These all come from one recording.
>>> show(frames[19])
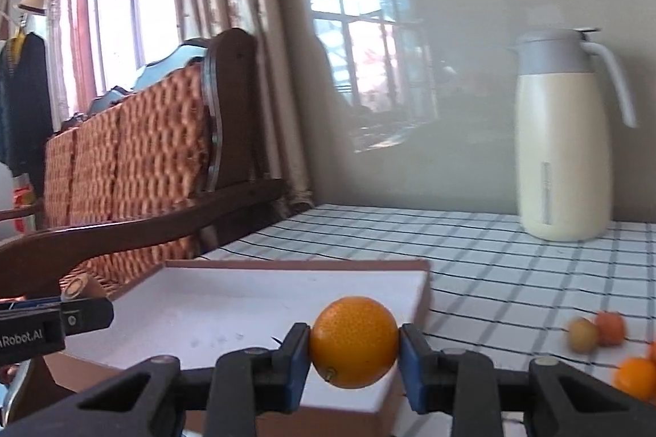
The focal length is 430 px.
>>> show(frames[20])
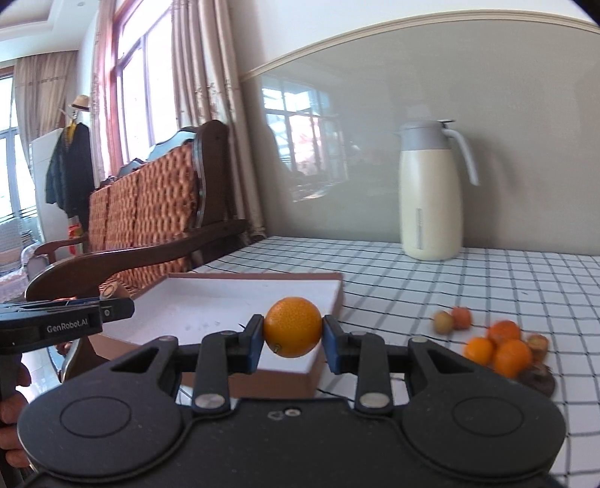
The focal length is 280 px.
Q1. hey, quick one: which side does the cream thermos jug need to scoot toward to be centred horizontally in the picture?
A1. left

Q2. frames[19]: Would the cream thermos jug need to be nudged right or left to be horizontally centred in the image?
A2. left

